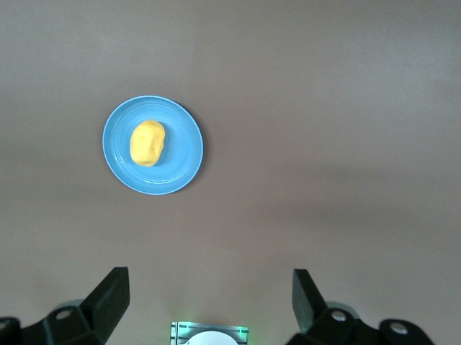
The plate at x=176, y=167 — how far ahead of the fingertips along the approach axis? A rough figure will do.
42 cm

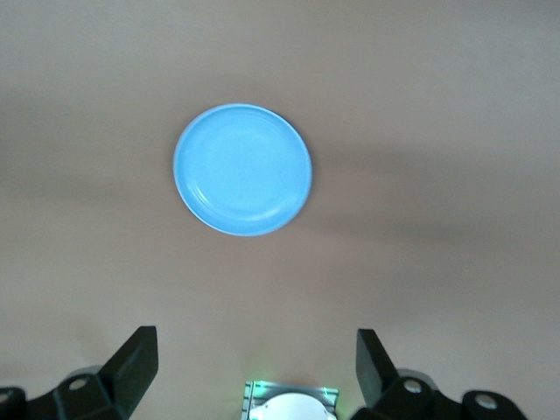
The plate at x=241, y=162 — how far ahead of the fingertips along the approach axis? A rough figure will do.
36 cm

